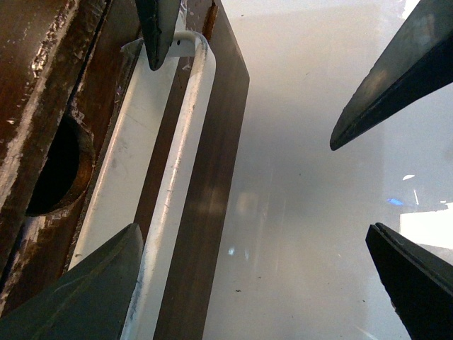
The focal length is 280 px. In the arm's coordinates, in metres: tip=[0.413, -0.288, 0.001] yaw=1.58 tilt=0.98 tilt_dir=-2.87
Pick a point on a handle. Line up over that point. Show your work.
Handle: pixel (178, 178)
Where the gripper would land: (303, 268)
Error right in the picture ≈ -0.033 m
Error up in the picture ≈ 0.021 m
Picture right, in the arm's axes = (cos(yaw), sin(yaw)) = (cos(1.58), sin(1.58)) = (-0.009, 1.000)
Picture up, in the arm's axes = (-sin(yaw), cos(yaw)) = (-1.000, -0.009)
Move = error right × picture right + error up × picture up = -0.033 × (-0.009, 1.000) + 0.021 × (-1.000, -0.009) = (-0.021, -0.033) m
Target = tip + move = (0.413, -0.288) + (-0.021, -0.033) = (0.392, -0.321) m
Distance to move = √((-0.021)² + (-0.033)²) = 0.039 m
Lined up already (within 0.02 m)? 0.039 ≥ 0.02, so no
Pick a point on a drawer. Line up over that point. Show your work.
Drawer: pixel (39, 77)
Where the gripper would land: (303, 268)
Error right in the picture ≈ -0.064 m
Error up in the picture ≈ 0.045 m
Picture right, in the arm's axes = (cos(yaw), sin(yaw)) = (cos(1.58), sin(1.58)) = (-0.009, 1.000)
Picture up, in the arm's axes = (-sin(yaw), cos(yaw)) = (-1.000, -0.009)
Move = error right × picture right + error up × picture up = -0.064 × (-0.009, 1.000) + 0.045 × (-1.000, -0.009) = (-0.044, -0.064) m
Target = tip + move = (0.413, -0.288) + (-0.044, -0.064) = (0.369, -0.352) m
Distance to move = √((-0.044)² + (-0.064)²) = 0.078 m
Lined up already (within 0.02 m)? 0.078 ≥ 0.02, so no
